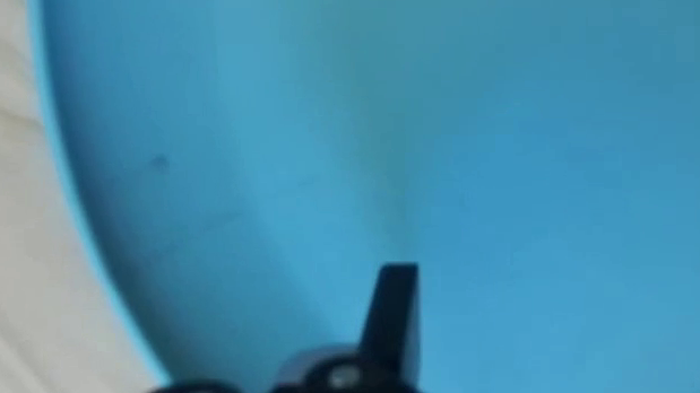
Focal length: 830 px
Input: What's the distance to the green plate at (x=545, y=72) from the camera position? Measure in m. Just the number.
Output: 0.165
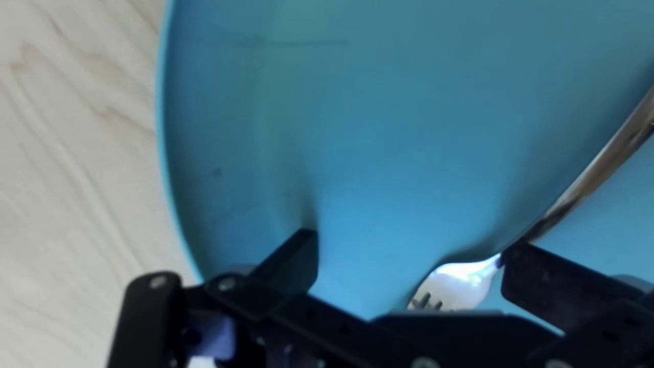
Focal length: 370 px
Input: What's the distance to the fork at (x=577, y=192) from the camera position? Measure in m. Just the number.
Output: 0.143
